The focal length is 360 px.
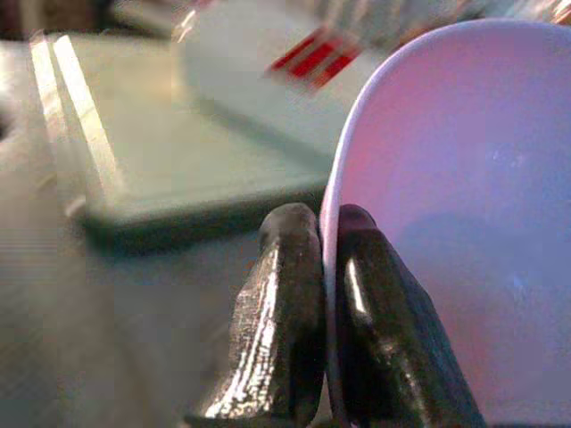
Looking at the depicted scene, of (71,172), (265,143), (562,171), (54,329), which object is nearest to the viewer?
(562,171)

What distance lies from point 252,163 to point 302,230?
21.0 centimetres

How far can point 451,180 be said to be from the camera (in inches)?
5.31

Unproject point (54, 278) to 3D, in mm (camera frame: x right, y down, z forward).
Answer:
(-116, 34, 182)

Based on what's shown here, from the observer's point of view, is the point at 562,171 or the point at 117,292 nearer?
the point at 562,171

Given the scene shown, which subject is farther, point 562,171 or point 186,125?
point 186,125

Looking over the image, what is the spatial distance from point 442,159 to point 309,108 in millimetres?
142

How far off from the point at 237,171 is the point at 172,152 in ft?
0.17

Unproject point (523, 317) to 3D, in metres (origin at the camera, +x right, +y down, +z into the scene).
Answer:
(0.094, 0.042, 0.141)

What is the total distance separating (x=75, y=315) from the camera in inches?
6.58

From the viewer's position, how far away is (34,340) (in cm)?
15.4

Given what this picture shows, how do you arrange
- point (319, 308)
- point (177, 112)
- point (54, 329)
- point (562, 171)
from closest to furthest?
1. point (319, 308)
2. point (562, 171)
3. point (54, 329)
4. point (177, 112)

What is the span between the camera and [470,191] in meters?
0.14

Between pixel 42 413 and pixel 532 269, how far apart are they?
0.637 feet

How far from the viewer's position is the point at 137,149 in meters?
0.26

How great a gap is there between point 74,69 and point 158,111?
0.444ft

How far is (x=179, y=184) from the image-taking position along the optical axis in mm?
235

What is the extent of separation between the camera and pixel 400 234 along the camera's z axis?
134 millimetres

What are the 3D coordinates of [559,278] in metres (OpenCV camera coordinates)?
(0.108, 0.027, 0.140)

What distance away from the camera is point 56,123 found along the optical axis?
0.946 feet

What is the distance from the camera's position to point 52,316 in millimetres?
164

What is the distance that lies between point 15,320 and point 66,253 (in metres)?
0.04

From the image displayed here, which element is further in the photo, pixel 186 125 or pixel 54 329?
pixel 186 125
